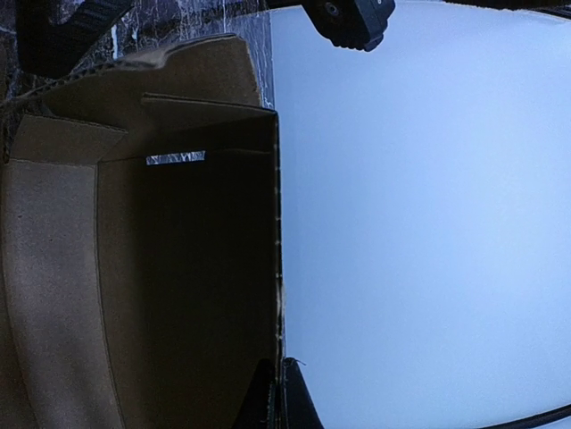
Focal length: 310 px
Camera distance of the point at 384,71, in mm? Roughly 635mm.
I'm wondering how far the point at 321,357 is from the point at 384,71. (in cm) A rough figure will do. I get 70cm.
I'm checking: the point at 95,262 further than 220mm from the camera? no
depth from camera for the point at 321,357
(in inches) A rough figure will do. Around 27in.
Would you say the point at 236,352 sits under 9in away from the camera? yes
